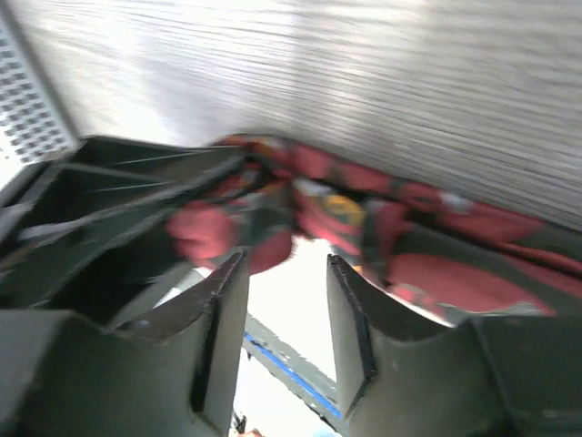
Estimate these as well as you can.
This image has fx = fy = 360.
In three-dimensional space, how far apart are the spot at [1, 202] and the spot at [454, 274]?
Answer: As the crow flies, the spot at [1, 202] to the spot at [454, 274] is 17.9 cm.
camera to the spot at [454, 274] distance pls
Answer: The range from the camera to the spot at [454, 274] is 12.1 cm.
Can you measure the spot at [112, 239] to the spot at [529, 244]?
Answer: The spot at [529, 244] lies at a distance from the spot at [112, 239] of about 15.2 cm.
